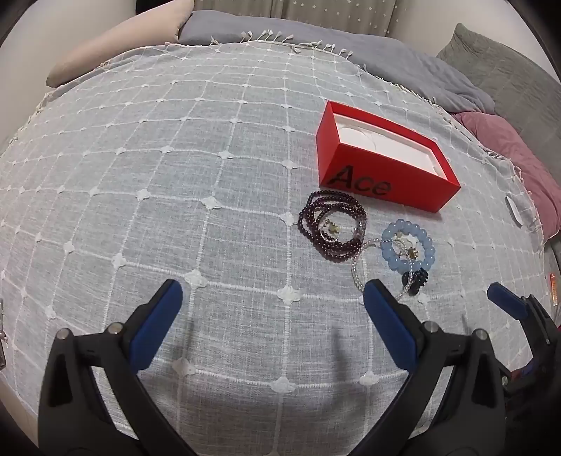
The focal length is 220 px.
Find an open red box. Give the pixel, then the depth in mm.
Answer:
[385,175], 196 mm

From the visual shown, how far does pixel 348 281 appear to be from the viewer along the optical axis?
16.8 cm

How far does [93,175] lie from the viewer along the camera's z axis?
0.191 m

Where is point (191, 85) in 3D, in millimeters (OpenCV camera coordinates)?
(-149, -255, 327)

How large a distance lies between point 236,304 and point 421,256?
0.193 metres

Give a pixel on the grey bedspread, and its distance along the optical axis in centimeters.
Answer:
(175, 175), 20.3 centimeters

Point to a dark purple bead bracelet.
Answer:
[331, 224]

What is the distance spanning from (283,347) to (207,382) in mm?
60

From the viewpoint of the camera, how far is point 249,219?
0.617ft

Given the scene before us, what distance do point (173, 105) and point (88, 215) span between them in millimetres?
214

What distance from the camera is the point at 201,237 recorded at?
17.0cm

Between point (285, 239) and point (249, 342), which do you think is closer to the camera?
point (249, 342)

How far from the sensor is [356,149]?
0.176m

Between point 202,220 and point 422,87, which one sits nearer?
point 202,220

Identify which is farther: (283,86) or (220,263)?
(283,86)

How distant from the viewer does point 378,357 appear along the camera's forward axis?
0.433ft

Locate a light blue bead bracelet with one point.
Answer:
(408, 247)

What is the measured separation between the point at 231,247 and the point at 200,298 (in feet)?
0.159

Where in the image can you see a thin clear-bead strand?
[357,269]

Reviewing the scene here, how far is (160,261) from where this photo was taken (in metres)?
0.154

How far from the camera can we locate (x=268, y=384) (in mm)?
117

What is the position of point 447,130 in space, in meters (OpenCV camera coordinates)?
(0.444, -0.229, 0.373)
